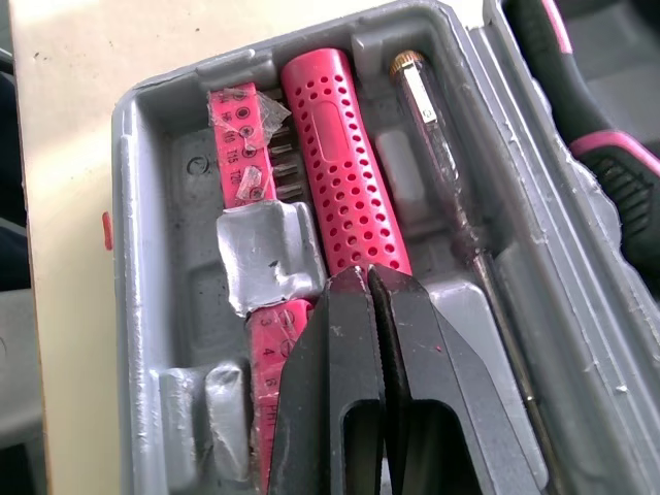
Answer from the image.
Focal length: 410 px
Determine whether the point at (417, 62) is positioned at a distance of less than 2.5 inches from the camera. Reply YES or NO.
NO

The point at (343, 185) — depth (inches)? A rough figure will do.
about 4 inches

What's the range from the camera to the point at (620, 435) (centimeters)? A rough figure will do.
about 8 centimeters

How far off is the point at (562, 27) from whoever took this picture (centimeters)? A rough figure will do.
about 11 centimeters

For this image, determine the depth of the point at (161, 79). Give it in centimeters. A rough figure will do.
about 13 centimeters

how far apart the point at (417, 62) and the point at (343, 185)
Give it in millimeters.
about 46 millimeters

